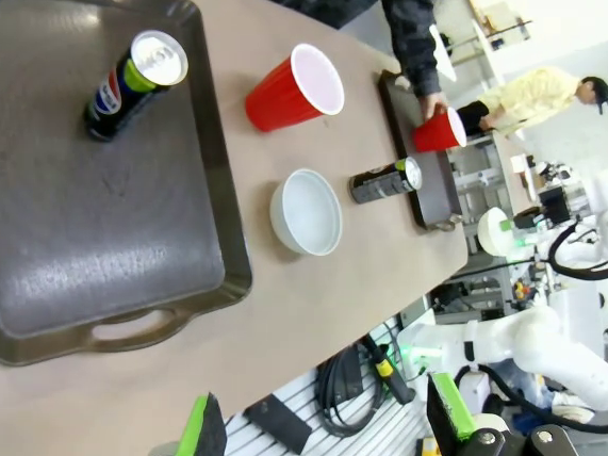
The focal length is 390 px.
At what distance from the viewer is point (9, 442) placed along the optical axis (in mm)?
208

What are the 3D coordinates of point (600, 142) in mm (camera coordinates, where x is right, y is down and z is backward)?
(3839, -1164, -3885)

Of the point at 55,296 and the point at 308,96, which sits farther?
the point at 308,96

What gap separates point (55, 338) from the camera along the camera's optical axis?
0.268 meters

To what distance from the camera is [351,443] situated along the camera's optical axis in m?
0.761

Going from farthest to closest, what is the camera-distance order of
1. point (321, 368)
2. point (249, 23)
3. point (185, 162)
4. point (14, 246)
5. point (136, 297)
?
point (321, 368) > point (249, 23) > point (185, 162) > point (136, 297) > point (14, 246)

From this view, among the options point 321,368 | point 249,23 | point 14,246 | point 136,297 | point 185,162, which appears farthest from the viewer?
point 321,368

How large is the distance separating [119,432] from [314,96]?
0.425 meters

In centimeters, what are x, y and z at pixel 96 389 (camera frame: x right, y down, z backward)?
(-18.5, 14.1, -28.7)

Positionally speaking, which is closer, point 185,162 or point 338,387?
point 185,162

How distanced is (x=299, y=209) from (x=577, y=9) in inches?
211.01

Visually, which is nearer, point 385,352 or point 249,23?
point 249,23

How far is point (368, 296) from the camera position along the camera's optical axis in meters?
0.645

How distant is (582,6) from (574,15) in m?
0.227

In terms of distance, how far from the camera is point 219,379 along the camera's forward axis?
0.395 m

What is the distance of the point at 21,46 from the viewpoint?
28.0cm

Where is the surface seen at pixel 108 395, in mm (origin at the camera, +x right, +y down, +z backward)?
(-177, 150, -294)

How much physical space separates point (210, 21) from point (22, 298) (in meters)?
0.437

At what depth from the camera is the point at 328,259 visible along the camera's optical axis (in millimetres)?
581

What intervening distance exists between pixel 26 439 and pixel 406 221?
76.1 cm

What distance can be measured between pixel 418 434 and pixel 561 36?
15.835ft

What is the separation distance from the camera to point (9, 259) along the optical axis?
0.253m

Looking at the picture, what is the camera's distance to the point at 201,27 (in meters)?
0.434
